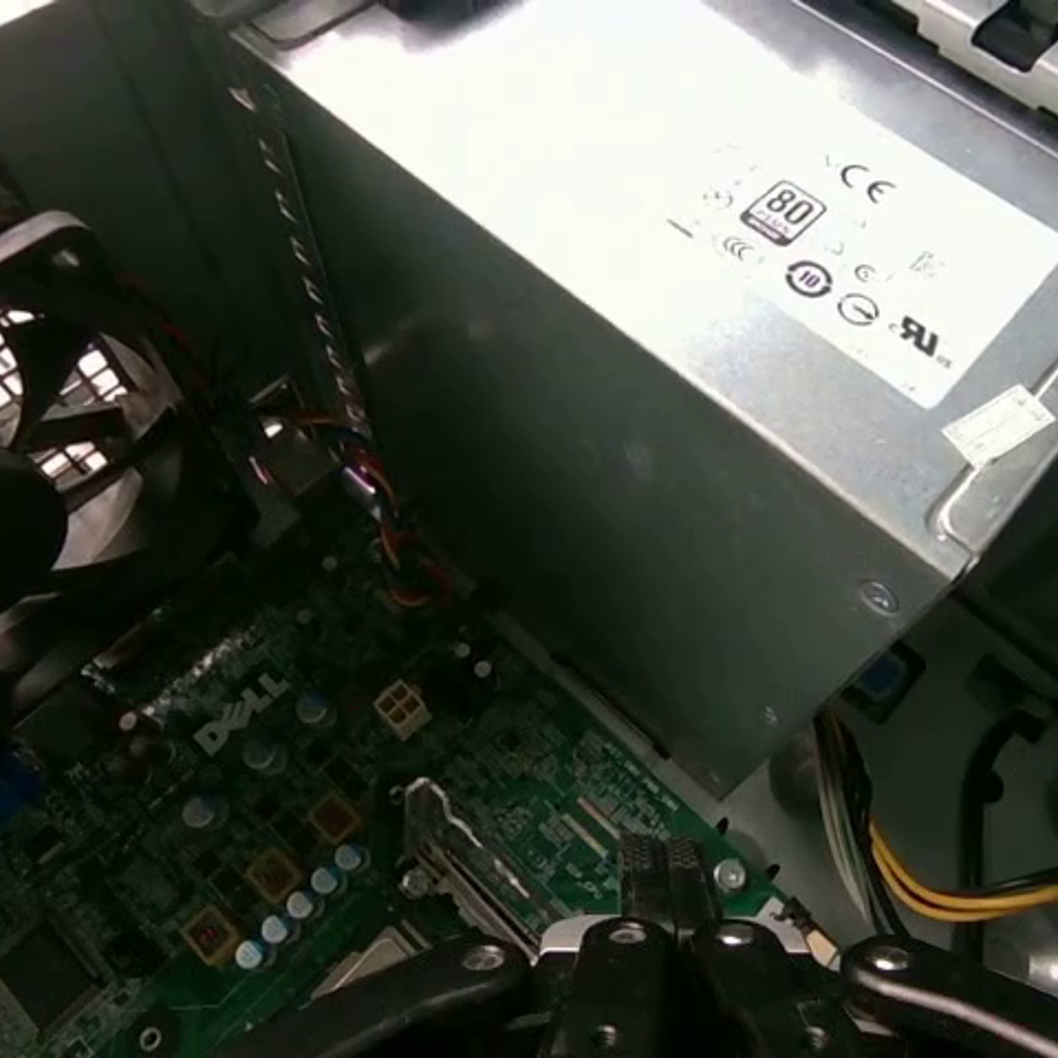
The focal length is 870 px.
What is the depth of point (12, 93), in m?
0.128
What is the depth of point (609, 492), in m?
0.156
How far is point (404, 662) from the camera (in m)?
0.239
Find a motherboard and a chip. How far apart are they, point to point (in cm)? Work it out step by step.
Motherboard: pixel (311, 781), depth ≈ 22.4 cm
Chip: pixel (42, 970), depth ≈ 20.0 cm
Difference across the image ≈ 6.7 cm
Depth difference = 22.4 - 20.0 = 2.4 cm
Total distance = √(difference across the image² + depth difference²) = √(6.7² + 2.4²) = 7.1 cm
